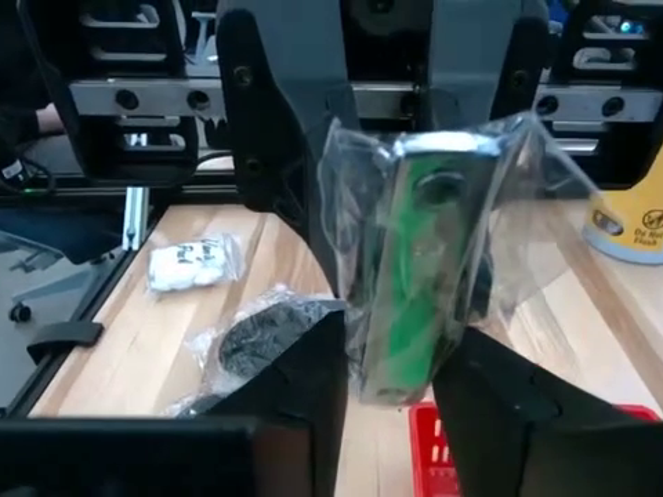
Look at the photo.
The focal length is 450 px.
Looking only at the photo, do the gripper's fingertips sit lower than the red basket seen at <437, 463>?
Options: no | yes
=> no
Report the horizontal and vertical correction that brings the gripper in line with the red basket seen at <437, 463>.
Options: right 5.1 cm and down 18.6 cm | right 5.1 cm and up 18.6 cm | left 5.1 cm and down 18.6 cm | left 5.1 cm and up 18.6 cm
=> right 5.1 cm and down 18.6 cm
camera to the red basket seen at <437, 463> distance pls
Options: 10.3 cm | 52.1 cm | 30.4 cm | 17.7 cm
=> 30.4 cm
